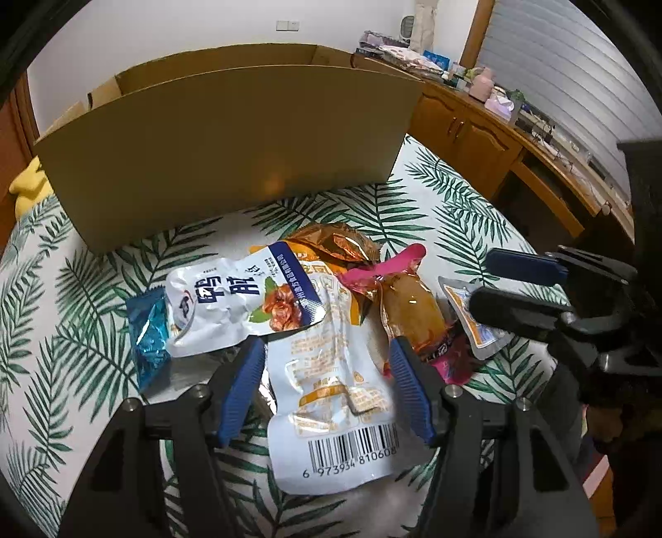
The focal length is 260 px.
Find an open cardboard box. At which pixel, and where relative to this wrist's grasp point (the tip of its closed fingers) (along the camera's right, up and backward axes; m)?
[232,145], offset (-0.067, 0.125, -0.021)

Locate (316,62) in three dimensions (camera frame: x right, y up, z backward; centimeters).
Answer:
(-1.8, 31.7, -28.1)

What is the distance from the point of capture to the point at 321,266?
0.161 m

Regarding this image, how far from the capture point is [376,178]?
254 mm

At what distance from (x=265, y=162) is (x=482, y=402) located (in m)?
0.200

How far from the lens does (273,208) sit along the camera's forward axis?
0.215 metres

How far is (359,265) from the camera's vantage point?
0.577 ft

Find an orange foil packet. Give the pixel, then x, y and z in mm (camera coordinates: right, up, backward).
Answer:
(335, 244), at (5, 21, -179)

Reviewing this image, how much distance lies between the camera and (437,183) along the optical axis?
0.940 feet

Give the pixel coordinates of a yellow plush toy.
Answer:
(29, 186)

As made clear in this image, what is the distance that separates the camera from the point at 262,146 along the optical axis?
0.541 feet

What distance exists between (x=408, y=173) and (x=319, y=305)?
0.236 m

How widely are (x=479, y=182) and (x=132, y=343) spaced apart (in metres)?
1.494

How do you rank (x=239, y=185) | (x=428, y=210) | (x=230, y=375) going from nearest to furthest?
(x=230, y=375) < (x=239, y=185) < (x=428, y=210)

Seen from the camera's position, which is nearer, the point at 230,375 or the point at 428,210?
the point at 230,375

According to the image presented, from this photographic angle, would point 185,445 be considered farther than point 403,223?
No

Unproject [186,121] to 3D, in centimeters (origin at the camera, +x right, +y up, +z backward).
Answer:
(-8.8, 9.5, -11.8)

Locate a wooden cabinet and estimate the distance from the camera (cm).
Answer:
[476, 133], 102.0 cm

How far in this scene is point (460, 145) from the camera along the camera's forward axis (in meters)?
1.149

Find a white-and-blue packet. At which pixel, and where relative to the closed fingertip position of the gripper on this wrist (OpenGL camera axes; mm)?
[232,302], offset (-50, 20, 5)

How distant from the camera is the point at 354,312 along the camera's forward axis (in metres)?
0.155

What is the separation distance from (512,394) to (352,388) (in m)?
0.147

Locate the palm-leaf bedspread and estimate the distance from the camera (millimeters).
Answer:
(435, 199), 268 millimeters
